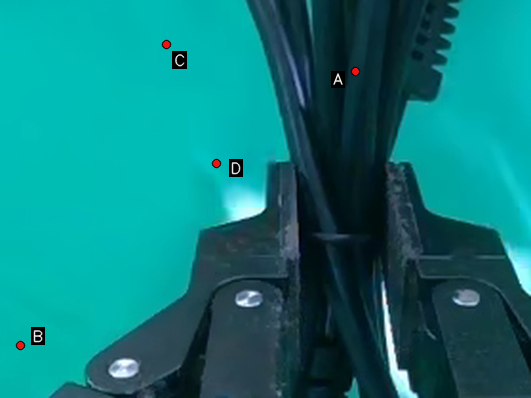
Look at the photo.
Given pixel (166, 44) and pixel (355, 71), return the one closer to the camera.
pixel (355, 71)
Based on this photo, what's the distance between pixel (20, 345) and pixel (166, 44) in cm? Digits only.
12.6
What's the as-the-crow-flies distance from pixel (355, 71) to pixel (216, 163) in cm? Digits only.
16.5
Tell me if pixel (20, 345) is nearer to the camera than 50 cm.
yep
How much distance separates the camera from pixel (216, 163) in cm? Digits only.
30.8
